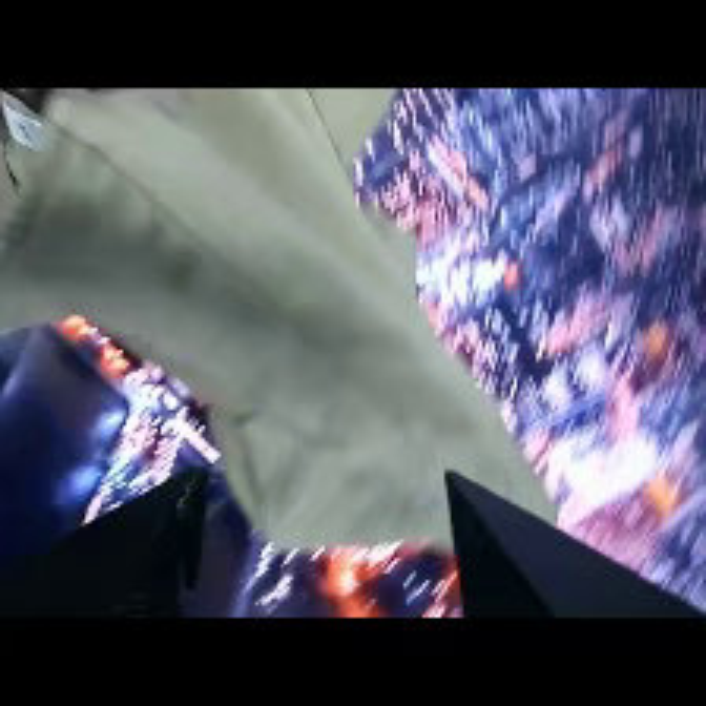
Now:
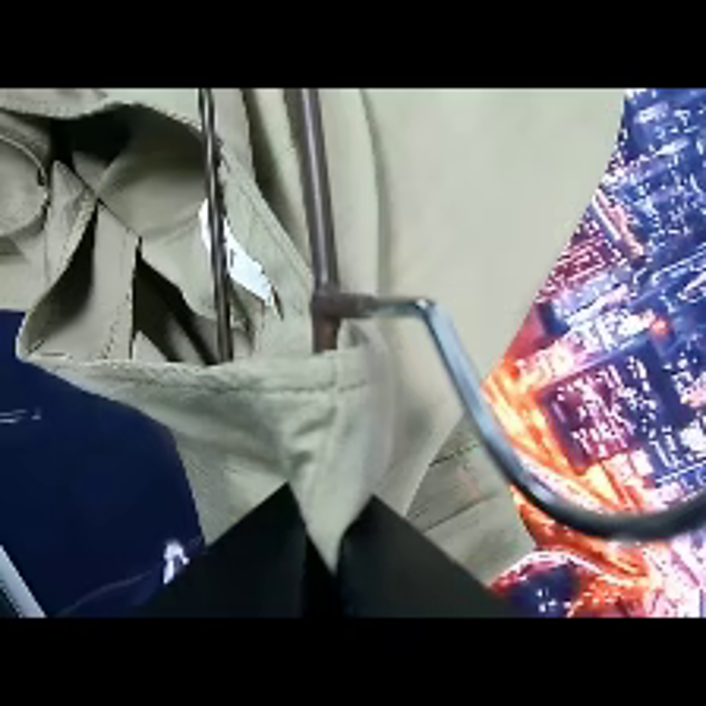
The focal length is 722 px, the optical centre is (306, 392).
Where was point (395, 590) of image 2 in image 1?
on the gripper
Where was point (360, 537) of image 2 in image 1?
on the gripper
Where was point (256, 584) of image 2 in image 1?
on the gripper
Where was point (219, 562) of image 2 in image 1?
on the gripper
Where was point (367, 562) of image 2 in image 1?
on the gripper
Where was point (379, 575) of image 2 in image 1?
on the gripper
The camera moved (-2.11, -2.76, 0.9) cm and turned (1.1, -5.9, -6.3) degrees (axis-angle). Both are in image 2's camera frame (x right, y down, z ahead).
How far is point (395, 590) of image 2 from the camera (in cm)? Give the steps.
Same point in image 1: it moves with the camera, so can't triangulate
Depth by eye ≈ 10.6 cm
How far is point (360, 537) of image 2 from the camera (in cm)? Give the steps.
Same point in image 1: it moves with the camera, so can't triangulate
Depth by eye ≈ 12.7 cm
